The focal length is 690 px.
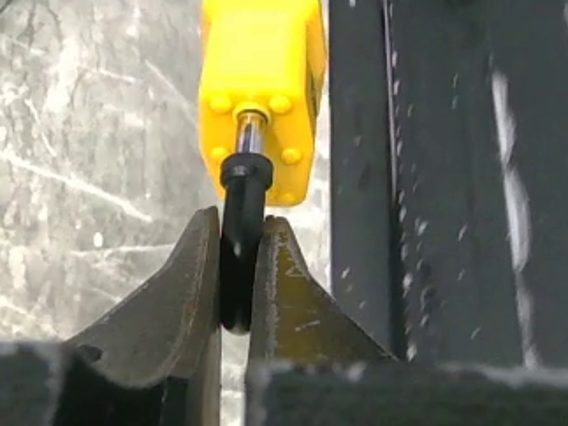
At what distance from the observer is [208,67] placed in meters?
0.144

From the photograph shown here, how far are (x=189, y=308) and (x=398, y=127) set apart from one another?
1.114 feet

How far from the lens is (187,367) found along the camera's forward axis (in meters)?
0.073

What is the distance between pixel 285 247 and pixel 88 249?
302mm

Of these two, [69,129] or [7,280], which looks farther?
[69,129]

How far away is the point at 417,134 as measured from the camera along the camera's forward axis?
0.413m

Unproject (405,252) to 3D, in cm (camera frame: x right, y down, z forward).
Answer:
(6.8, 2.2, 39.1)

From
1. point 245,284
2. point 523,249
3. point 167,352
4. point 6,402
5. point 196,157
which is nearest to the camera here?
point 6,402

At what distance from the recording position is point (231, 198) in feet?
0.442

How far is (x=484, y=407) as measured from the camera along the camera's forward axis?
0.034m

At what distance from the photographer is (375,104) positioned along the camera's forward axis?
1.400 feet

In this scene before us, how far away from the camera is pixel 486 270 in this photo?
0.384m

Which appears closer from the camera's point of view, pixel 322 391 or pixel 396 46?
pixel 322 391

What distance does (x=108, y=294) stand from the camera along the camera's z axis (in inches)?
15.38

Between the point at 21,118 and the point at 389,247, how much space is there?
0.241 metres

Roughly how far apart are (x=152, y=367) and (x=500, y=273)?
33.8 centimetres

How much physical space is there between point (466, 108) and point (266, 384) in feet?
1.330

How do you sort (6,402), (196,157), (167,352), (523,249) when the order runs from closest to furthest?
(6,402)
(167,352)
(523,249)
(196,157)

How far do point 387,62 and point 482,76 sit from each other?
0.195ft

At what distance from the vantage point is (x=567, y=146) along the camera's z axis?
40.3 cm

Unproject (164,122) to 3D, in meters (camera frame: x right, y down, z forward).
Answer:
(-0.074, -0.057, 0.424)

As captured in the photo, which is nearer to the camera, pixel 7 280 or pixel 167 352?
pixel 167 352

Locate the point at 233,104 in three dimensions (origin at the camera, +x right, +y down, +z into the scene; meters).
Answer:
(-0.011, -0.023, 0.142)
